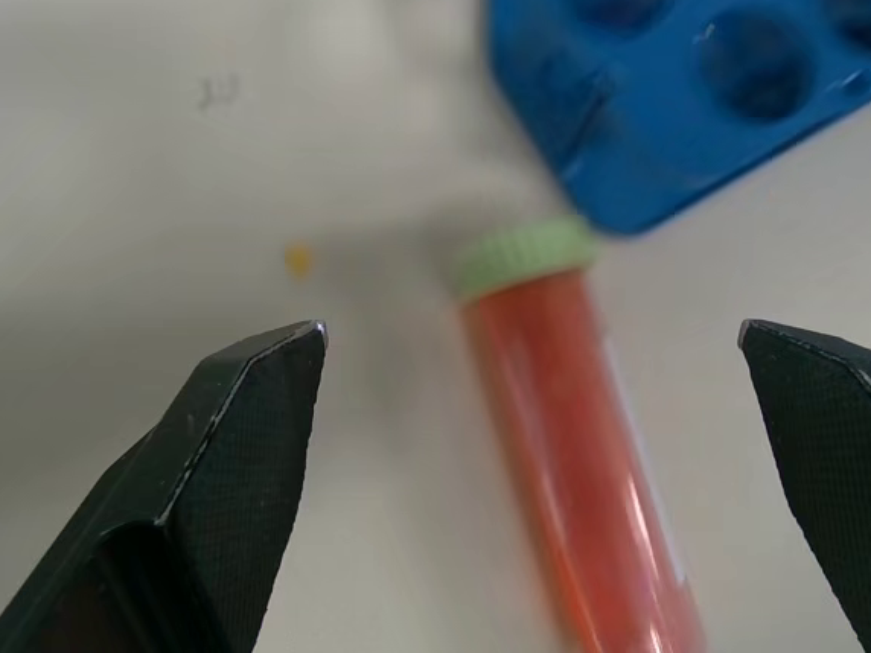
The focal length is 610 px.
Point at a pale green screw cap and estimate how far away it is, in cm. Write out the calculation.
Position in the image: (545, 248)
Edge pixels: (514, 229), (529, 279)
Size in pixels = √((529 - 514)² + (279 - 229)²) = 52 px
Actual size ≈ 1.3 cm
Depth = focal length · actual size / size in pixels = 610 · 1.3 / 52 = 15.2 cm
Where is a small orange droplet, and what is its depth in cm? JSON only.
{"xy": [299, 256], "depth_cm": 15.3}
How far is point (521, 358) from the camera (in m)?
0.138
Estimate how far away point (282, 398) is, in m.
0.081
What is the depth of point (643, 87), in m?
0.134
